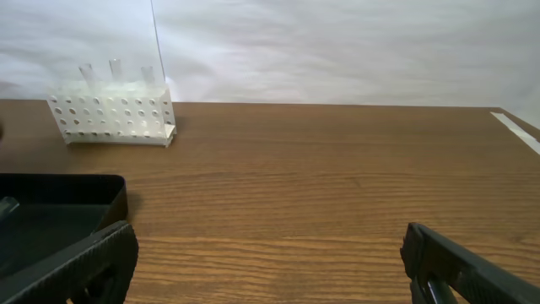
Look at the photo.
Query: How far apart sideways are the gripper tips and the rack at 114,116, and in what direction, in meters? A rough figure will do.
Result: left: 0.27 m
Query: Straight-line distance, gripper fingertips to the tray at 59,203, in meters? A rough figure will do.
Result: around 0.35 m
Query: Quick check: fingertips to the rack at 114,116, along the approach axis, how far, in meters? A rough figure will do.
Result: around 0.32 m
